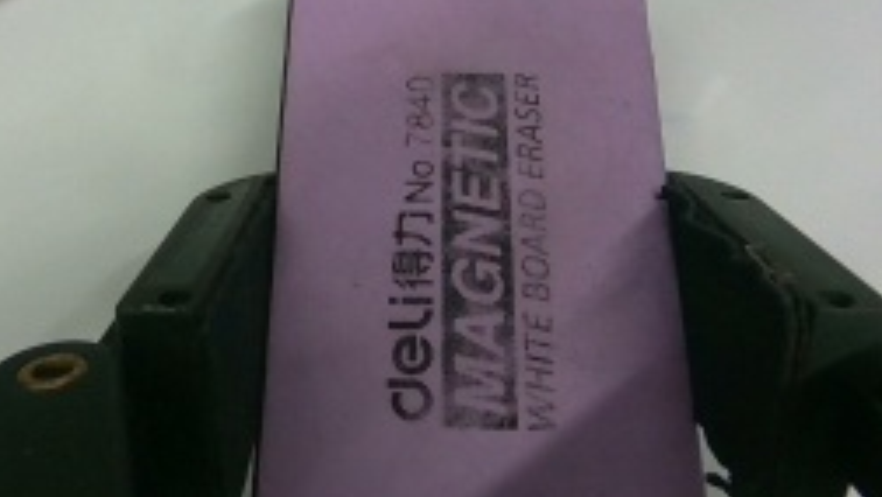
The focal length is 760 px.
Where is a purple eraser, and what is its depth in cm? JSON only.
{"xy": [481, 484], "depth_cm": 7.7}
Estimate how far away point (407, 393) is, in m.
0.08
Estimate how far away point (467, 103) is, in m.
0.09
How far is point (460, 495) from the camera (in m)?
0.08
